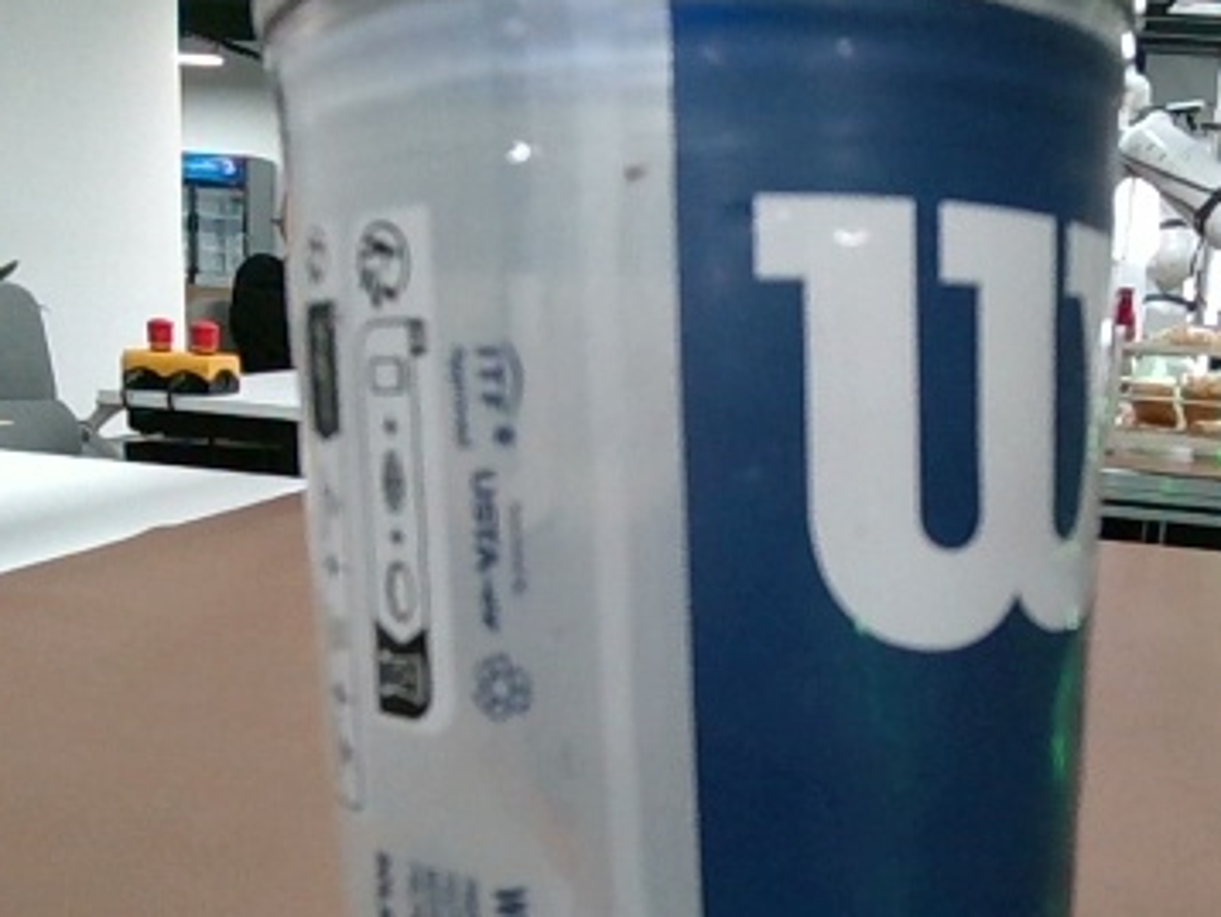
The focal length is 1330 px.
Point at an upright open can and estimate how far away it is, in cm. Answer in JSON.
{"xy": [709, 631], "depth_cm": 8.9}
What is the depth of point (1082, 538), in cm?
10.1
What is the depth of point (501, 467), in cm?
8.8
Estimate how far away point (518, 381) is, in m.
0.087
